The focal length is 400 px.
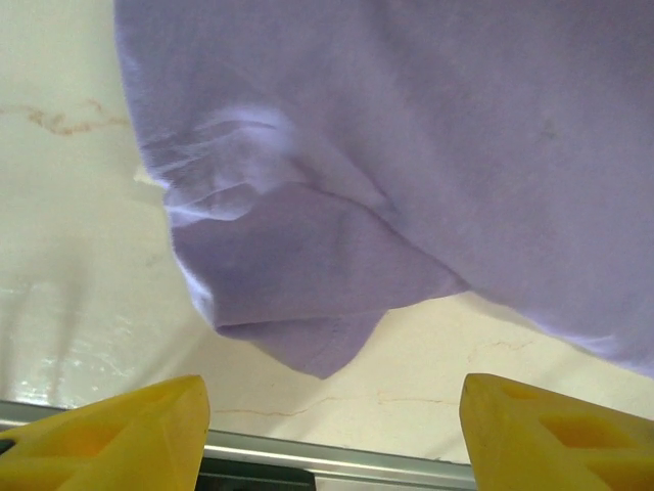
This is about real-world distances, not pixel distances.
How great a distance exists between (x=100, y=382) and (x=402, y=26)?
19.8 cm

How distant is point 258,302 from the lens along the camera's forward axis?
16.0 centimetres

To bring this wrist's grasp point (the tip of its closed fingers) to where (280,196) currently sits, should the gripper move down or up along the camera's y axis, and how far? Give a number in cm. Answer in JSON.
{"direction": "up", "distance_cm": 5.3}

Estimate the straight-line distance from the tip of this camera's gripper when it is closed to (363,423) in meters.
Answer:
0.160

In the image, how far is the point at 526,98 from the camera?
14.4cm

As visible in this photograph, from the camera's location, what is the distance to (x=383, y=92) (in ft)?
0.447

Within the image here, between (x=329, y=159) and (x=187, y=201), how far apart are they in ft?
0.174

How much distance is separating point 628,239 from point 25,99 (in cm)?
24.7

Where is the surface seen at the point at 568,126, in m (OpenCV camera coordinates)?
(0.092, -0.045, 0.152)

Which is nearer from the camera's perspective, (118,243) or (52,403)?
(118,243)

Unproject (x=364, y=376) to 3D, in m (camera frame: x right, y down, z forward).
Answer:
(0.019, 0.070, 0.213)

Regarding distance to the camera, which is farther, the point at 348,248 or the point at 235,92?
the point at 348,248

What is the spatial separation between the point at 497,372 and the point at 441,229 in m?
0.110

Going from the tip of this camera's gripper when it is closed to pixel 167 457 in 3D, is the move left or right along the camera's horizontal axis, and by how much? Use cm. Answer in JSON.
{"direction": "left", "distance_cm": 3.1}

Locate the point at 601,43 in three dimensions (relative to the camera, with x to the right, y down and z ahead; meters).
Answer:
(0.095, -0.070, 0.138)

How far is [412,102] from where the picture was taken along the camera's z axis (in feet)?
0.458

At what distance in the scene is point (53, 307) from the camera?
163mm

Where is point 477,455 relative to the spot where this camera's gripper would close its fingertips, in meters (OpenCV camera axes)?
(0.031, 0.010, -0.008)

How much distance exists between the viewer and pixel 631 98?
0.150 meters

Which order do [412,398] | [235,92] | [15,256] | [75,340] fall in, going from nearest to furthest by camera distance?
[235,92], [15,256], [75,340], [412,398]

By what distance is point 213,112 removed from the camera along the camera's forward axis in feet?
0.428

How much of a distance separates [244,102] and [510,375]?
206 millimetres

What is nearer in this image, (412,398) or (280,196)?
(280,196)

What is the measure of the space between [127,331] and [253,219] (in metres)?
0.080

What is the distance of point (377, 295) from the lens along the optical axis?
0.172 metres

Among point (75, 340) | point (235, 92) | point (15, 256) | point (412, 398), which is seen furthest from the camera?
point (412, 398)

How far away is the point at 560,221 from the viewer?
0.575 feet
